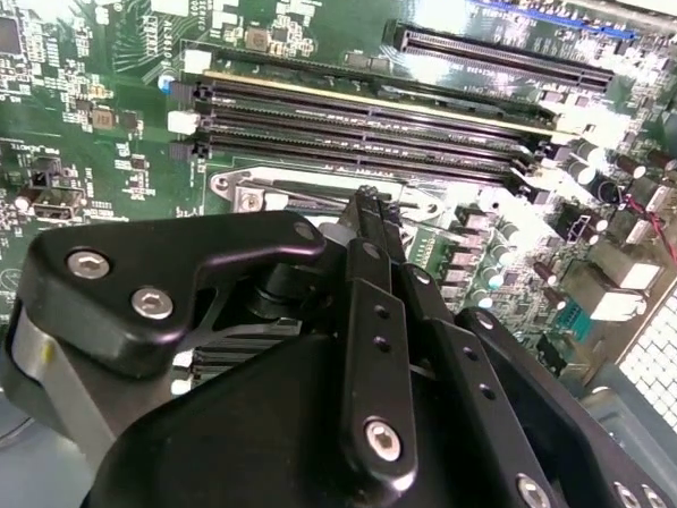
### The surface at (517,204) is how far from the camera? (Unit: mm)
215 millimetres

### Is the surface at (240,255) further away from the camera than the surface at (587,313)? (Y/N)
N

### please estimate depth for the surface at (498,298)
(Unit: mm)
248 millimetres

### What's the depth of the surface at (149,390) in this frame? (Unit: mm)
69 millimetres

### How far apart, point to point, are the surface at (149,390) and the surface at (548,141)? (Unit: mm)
175 millimetres

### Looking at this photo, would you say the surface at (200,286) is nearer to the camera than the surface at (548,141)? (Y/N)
Y

